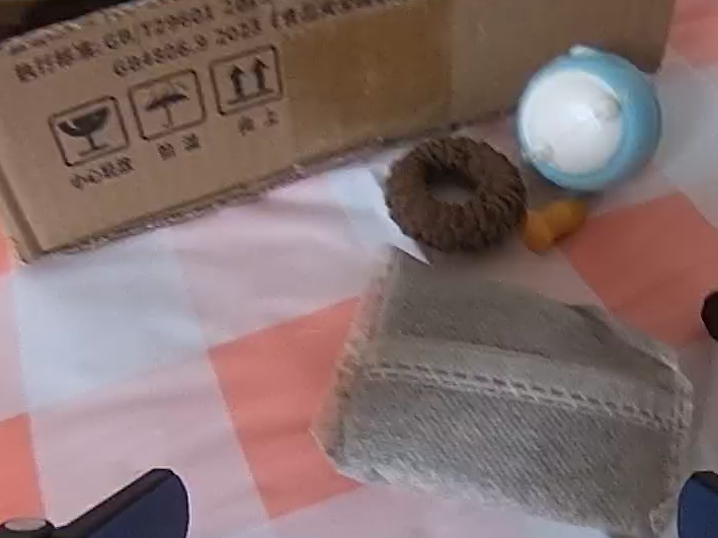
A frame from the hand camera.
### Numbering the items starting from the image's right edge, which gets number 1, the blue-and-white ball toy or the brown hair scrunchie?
The blue-and-white ball toy.

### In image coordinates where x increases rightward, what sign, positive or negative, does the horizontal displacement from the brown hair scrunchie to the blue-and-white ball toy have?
Positive.

